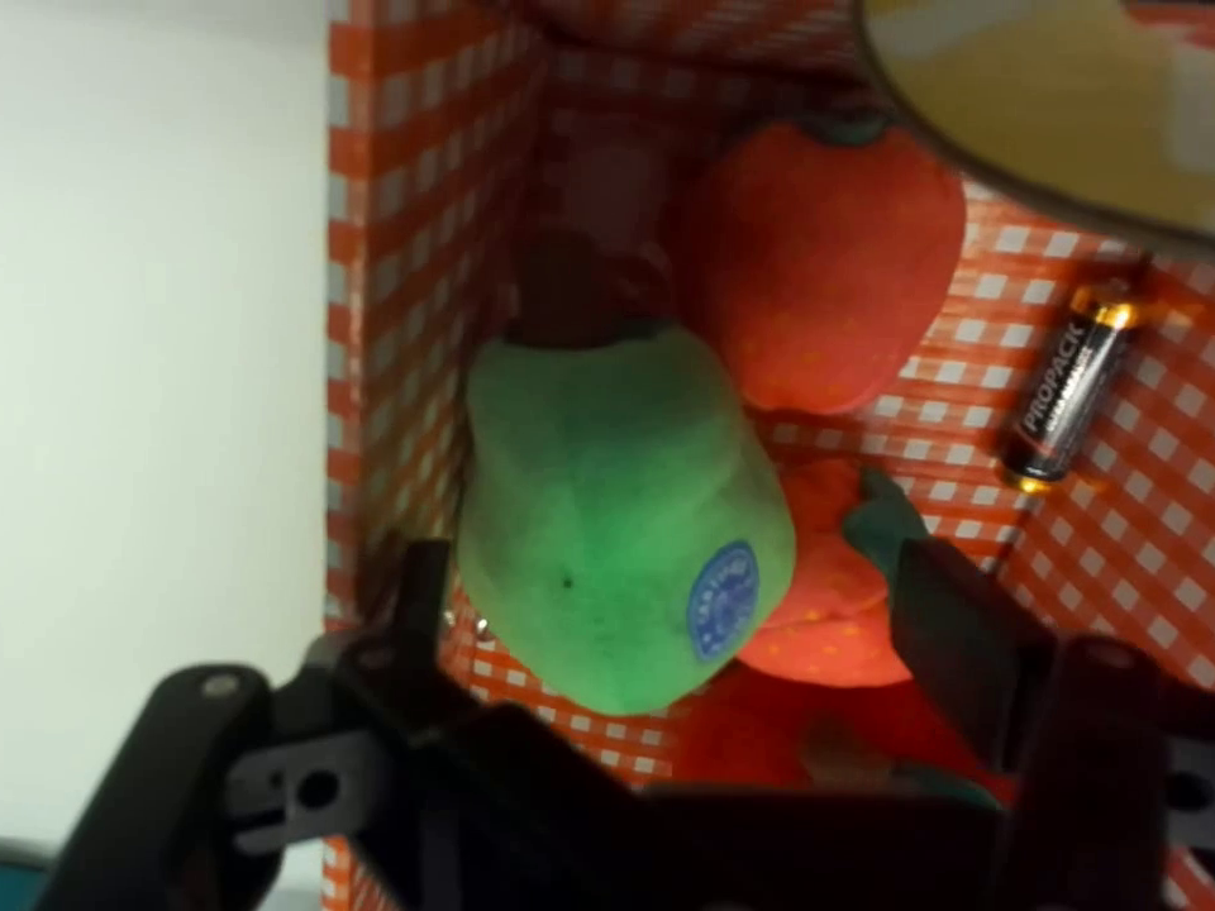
If you crop this photo from the top edge downward, is the red strawberry plush located at x=827, y=640 the last of the two to be cut away, compared with the battery located at x=1072, y=386?
Options: no | yes
yes
To push the battery located at x=1072, y=386 off the farther of the photo's left and right edges, which side of it do I poke, left or right?
Options: left | right
right
Which is nearer the right edge of the frame, the red strawberry plush located at x=827, y=640 or the battery located at x=1072, y=386?
Options: the battery | the red strawberry plush
the battery
Starting a slow upward pan at the bottom of the picture, which would a viewer see before the other: the battery located at x=1072, y=386 or the red strawberry plush located at x=827, y=640?
Options: the battery | the red strawberry plush
the red strawberry plush
If you stood facing the lens, would the red strawberry plush located at x=827, y=640 be on your right compared to the green pear plush located at x=624, y=530?
Options: no | yes
no
